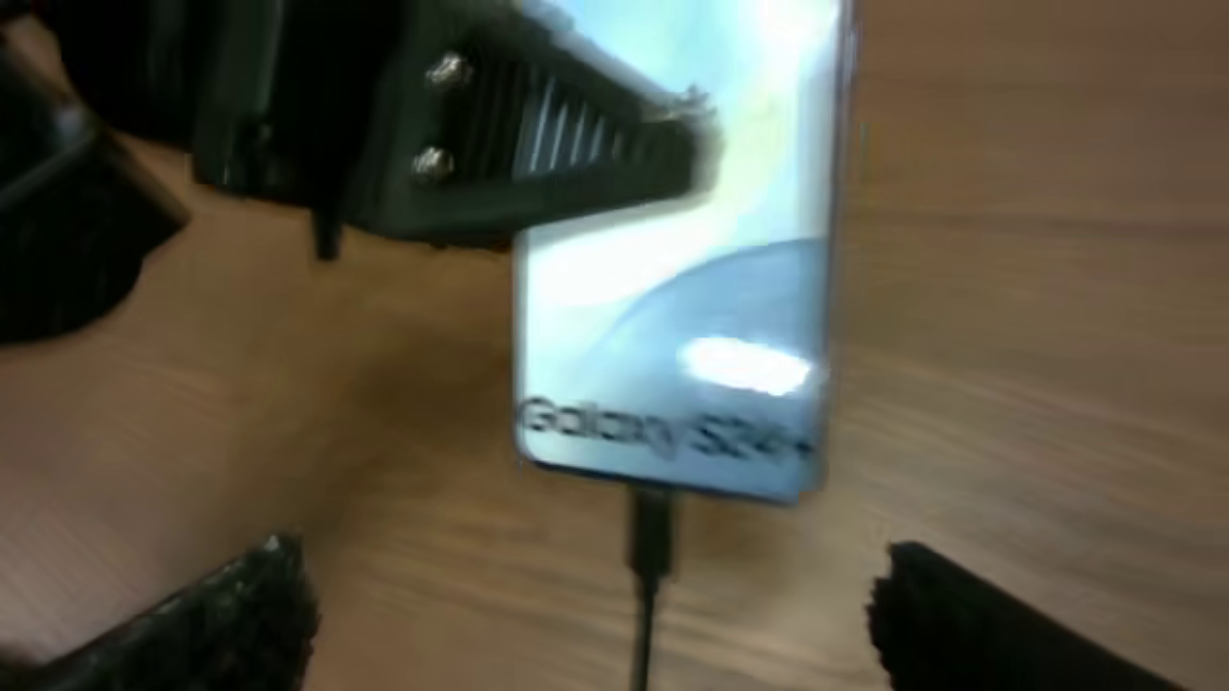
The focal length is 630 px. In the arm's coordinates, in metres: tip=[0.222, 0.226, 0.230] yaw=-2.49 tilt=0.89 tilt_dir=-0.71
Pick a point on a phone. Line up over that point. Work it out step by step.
Phone: pixel (673, 288)
Going straight down, the gripper lands at: (730, 613)
Error right in the image ≈ 0.008 m, ignoring height (the point only appears left of the landing spot because of the viewpoint)
Error up in the image ≈ 0.059 m
Image right, in the arm's axes = (cos(yaw), sin(yaw)) = (cos(-2.49), sin(-2.49)) = (-0.795, -0.606)
Image up, in the arm's axes = (-sin(yaw), cos(yaw)) = (0.606, -0.795)
Move = error right × image right + error up × image up = 0.008 × (-0.795, -0.606) + 0.059 × (0.606, -0.795) = (0.029, -0.052) m
New position = tip + move = (0.222, 0.226) + (0.029, -0.052) = (0.251, 0.174) m
Distance to move = √(0.029² + (-0.052)²) = 0.060 m
Lined up before the move (within 0.02 m)? 0.060 ≥ 0.02, so no
